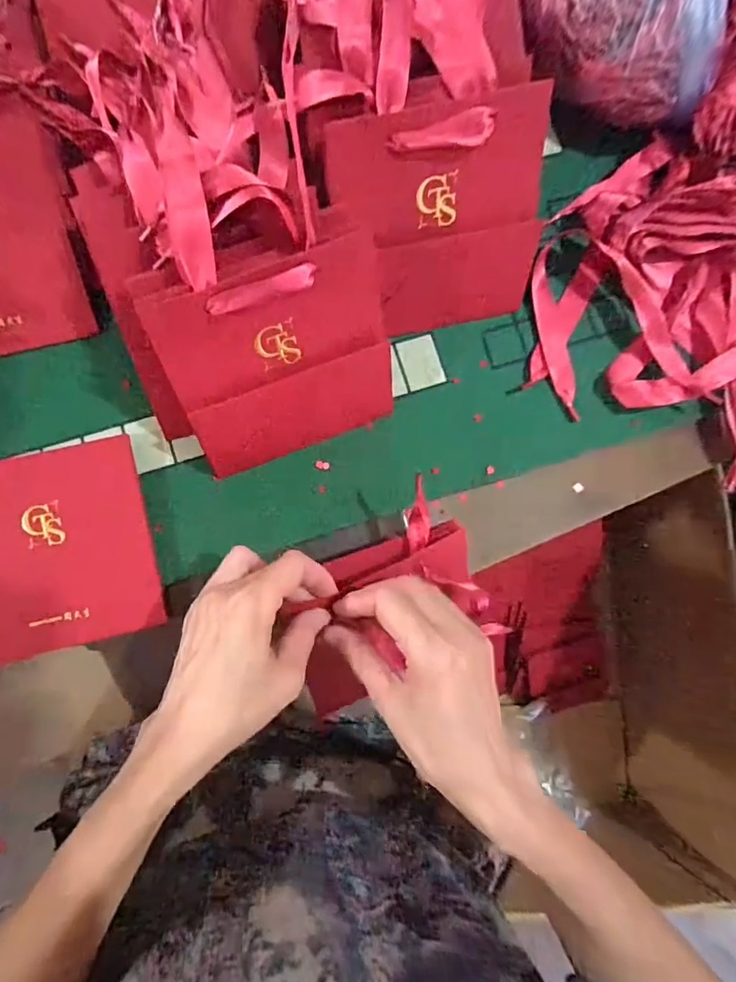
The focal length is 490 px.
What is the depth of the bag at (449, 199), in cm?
33.2
